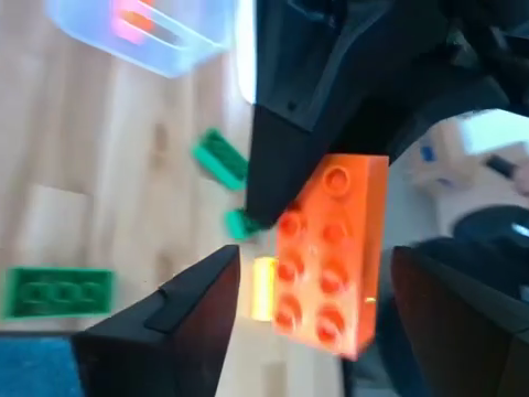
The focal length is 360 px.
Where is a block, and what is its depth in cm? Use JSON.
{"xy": [49, 291], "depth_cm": 23.4}
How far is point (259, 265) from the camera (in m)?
0.40
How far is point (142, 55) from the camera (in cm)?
33.5
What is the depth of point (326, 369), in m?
0.44
